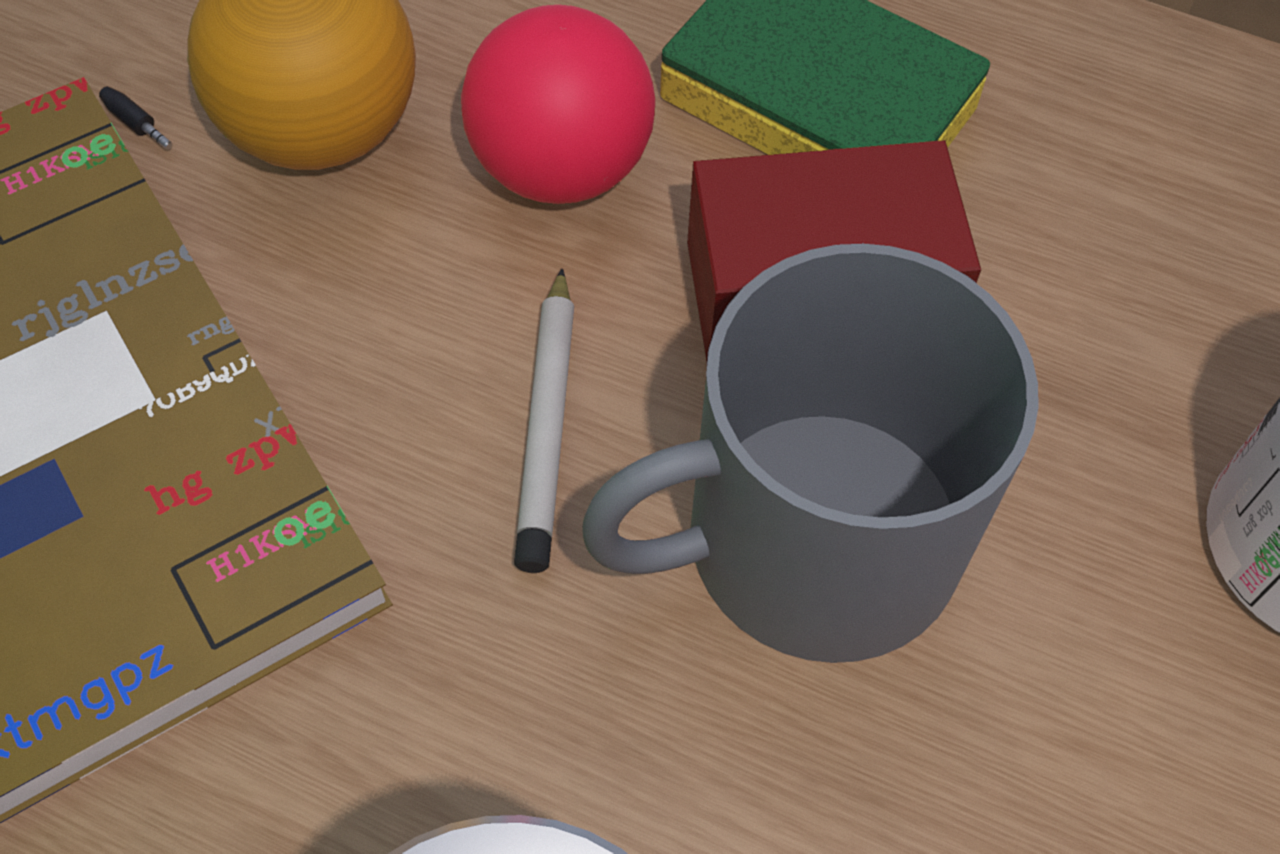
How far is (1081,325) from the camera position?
1.673ft

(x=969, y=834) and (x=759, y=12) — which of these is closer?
(x=969, y=834)

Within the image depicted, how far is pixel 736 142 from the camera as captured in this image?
1.795 ft

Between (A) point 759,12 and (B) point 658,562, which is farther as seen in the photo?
(A) point 759,12

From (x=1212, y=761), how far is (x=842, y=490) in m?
0.14

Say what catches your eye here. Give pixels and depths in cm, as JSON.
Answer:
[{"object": "ball", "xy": [558, 104], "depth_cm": 47.8}, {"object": "mug", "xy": [846, 430], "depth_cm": 48.4}]

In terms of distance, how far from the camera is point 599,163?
492mm

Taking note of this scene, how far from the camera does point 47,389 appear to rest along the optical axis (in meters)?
0.47

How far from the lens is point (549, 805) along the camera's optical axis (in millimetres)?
426

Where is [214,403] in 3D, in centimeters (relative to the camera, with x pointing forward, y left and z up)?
(47.0, 13.5, 0.7)

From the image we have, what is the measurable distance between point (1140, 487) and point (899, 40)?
0.18 meters

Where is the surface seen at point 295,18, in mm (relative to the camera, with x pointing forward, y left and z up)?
(480, 111, 132)

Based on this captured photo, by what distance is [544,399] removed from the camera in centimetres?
48.0

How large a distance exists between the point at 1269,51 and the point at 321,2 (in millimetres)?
358

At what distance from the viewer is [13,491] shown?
45.4 centimetres

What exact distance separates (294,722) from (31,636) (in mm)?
80

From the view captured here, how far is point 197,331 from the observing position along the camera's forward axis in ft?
1.59
